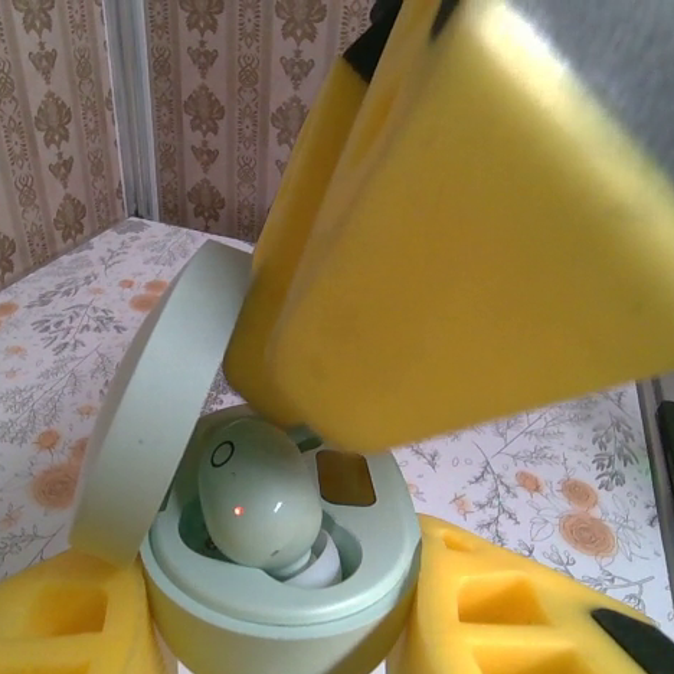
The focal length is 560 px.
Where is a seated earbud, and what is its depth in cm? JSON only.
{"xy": [258, 490], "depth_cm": 7.1}
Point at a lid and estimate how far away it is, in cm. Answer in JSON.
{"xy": [169, 367], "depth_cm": 5.7}
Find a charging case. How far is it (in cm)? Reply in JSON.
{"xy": [245, 630], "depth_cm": 6.2}
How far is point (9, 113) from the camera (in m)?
0.672
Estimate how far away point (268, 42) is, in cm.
72.8
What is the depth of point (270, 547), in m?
0.068
